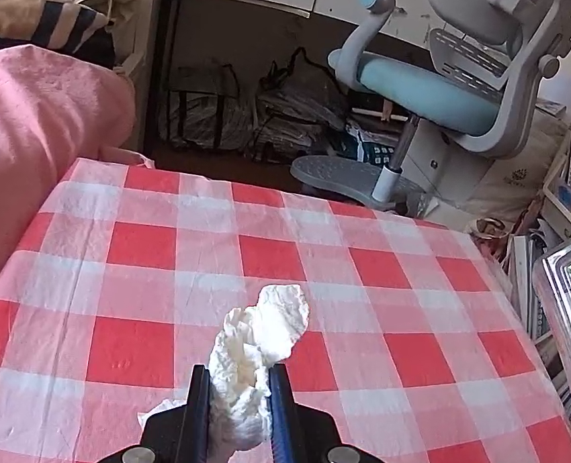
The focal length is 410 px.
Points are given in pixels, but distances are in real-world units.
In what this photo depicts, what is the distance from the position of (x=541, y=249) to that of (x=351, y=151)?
79.5 cm

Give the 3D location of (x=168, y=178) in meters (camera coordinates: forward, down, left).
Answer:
(0.418, -0.056, 0.120)

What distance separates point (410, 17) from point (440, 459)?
1149mm

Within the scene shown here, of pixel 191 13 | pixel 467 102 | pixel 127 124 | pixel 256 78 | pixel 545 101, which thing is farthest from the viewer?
pixel 256 78

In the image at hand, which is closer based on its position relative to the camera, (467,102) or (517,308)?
(467,102)

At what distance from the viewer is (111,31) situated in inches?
33.12

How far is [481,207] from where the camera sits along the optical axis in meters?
0.990

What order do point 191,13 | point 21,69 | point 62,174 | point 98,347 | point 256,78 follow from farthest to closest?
point 256,78
point 191,13
point 21,69
point 62,174
point 98,347

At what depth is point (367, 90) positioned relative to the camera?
80.0 cm

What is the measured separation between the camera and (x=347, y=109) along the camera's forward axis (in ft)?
5.180

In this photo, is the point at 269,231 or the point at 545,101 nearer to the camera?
the point at 269,231

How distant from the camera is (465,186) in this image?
1017mm

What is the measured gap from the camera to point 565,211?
792mm

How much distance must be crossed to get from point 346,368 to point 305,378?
35mm

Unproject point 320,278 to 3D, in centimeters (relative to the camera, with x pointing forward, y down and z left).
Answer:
(36.1, 4.1, -3.1)

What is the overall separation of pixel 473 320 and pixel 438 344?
0.068 m

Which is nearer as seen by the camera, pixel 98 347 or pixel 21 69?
pixel 98 347

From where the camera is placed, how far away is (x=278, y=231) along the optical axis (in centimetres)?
39.9

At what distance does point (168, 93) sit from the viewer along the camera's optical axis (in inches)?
50.72

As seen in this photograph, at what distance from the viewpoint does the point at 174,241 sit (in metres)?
0.344

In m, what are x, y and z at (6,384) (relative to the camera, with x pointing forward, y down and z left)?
(0.191, 0.088, 0.163)

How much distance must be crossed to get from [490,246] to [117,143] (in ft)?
2.900

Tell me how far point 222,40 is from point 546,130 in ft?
3.908
